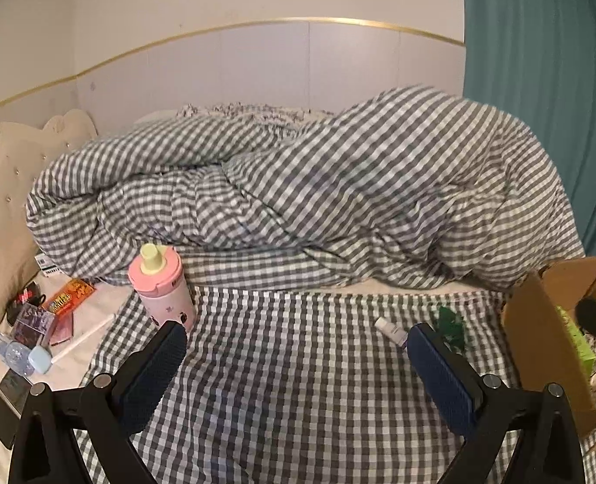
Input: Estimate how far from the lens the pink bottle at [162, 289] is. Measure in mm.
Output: 330
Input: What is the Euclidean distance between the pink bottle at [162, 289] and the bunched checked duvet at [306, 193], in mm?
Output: 241
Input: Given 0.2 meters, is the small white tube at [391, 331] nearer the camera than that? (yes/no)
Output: no
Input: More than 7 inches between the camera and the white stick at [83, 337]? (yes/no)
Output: yes
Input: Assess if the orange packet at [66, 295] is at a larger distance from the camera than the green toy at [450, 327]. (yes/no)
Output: yes
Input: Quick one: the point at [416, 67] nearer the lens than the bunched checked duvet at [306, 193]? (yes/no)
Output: no
